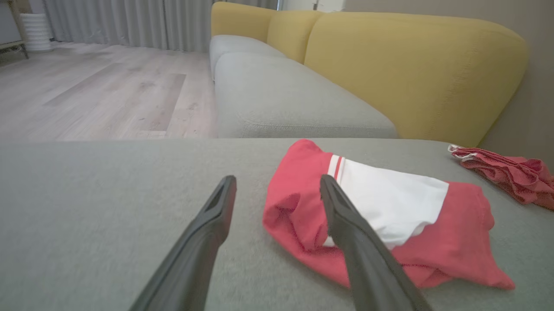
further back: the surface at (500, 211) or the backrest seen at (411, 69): backrest seen at (411, 69)
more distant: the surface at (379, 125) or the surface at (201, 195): surface at (379, 125)
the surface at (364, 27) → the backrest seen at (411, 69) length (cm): 38.1
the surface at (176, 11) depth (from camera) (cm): 283.7
